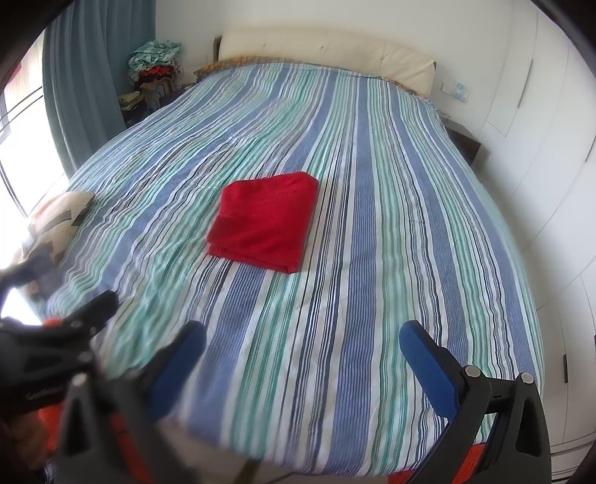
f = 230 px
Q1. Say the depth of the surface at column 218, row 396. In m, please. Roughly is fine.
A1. roughly 0.28 m

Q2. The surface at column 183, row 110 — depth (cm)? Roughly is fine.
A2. roughly 101 cm

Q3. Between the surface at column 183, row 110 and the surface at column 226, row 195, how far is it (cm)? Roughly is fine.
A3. roughly 101 cm

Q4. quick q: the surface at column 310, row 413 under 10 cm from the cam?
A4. no

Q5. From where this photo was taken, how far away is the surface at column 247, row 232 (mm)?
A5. roughly 434 mm

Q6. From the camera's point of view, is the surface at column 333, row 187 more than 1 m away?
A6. no

